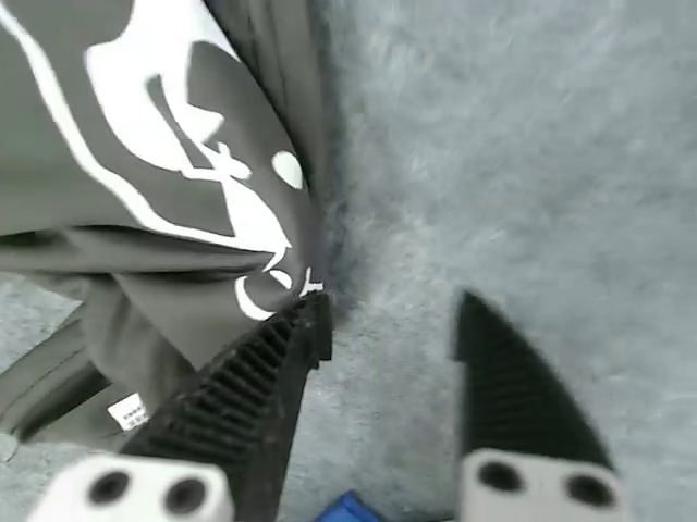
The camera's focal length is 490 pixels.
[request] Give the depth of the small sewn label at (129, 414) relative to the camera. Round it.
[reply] 19 cm
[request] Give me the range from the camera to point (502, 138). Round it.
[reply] 17 cm
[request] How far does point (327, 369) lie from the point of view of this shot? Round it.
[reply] 21 cm
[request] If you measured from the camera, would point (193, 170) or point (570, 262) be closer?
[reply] point (193, 170)
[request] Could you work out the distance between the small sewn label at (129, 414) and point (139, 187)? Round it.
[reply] 9 cm
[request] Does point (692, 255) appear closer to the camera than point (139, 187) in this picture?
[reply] no
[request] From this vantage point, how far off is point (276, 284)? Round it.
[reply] 16 cm
